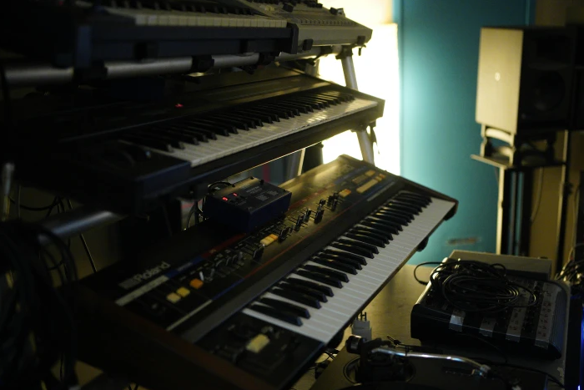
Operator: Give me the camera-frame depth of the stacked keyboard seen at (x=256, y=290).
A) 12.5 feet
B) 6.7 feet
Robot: B)
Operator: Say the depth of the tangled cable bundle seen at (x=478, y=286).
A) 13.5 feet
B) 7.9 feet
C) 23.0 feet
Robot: B)
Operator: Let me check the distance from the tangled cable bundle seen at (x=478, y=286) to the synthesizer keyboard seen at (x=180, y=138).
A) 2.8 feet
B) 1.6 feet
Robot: A)
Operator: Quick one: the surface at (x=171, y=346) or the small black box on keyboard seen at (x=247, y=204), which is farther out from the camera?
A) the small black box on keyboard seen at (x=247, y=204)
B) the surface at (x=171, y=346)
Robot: A)
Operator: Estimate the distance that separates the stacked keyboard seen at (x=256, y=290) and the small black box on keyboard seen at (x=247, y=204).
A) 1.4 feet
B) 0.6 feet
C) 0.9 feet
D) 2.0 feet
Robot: C)
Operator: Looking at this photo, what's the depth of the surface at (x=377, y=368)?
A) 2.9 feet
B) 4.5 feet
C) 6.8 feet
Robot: C)
